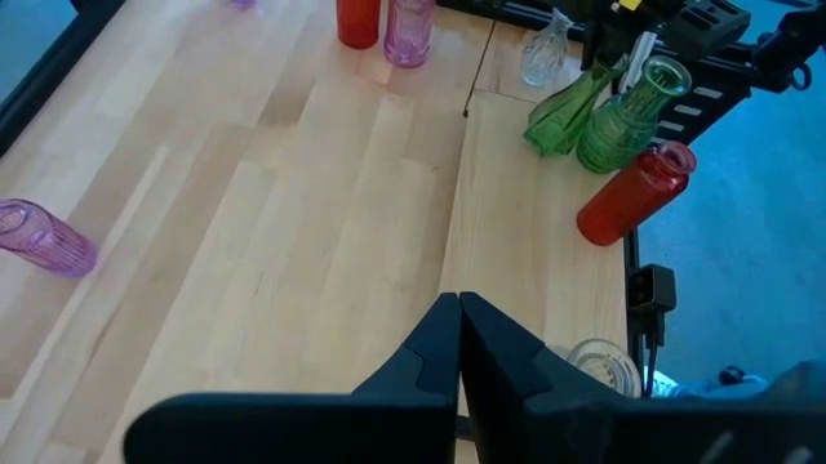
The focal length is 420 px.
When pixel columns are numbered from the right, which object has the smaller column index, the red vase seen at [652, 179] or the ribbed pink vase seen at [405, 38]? the red vase
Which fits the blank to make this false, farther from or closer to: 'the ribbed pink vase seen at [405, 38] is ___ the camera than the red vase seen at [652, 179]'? closer to
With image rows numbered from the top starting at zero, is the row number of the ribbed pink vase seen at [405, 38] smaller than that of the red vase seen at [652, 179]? yes
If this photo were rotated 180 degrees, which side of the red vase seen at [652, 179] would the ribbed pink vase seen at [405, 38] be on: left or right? right
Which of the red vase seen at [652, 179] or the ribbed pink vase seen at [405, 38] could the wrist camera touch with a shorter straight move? the red vase
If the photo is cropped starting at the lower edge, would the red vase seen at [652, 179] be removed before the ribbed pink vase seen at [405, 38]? yes
